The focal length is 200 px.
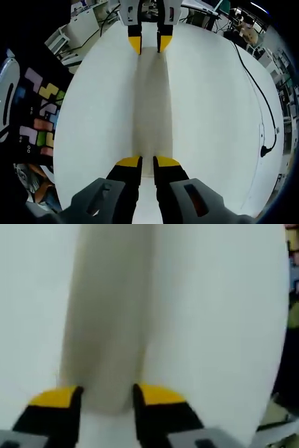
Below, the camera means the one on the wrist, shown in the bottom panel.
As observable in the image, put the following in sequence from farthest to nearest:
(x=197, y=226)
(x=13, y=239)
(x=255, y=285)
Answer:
(x=255, y=285) → (x=197, y=226) → (x=13, y=239)

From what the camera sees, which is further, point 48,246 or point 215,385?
point 215,385

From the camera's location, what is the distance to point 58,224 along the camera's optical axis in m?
0.136

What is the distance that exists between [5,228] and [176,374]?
208 millimetres

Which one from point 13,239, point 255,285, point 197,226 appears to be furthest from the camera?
point 255,285

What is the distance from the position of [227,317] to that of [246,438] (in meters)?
0.166

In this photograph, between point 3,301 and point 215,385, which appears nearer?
point 3,301

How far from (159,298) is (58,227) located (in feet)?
0.357

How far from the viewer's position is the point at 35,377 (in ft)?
0.468

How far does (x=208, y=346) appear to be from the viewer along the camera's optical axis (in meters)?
0.179

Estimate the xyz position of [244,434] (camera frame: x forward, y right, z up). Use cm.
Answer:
(20.8, 12.8, -13.0)

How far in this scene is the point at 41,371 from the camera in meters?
0.144

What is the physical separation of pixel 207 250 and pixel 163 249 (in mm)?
47

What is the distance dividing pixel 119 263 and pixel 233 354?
0.142 m

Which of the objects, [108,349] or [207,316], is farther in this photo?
[207,316]

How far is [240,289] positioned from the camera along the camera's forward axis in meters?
0.186

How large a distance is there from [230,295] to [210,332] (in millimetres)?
44

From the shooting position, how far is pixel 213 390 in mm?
186

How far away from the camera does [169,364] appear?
0.560 feet

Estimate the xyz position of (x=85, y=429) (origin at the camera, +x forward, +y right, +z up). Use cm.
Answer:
(15.7, -5.3, -8.8)

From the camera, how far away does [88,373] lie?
12.4cm

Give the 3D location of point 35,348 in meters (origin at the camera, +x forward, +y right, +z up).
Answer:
(0.141, -0.092, -0.013)

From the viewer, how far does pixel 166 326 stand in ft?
0.549
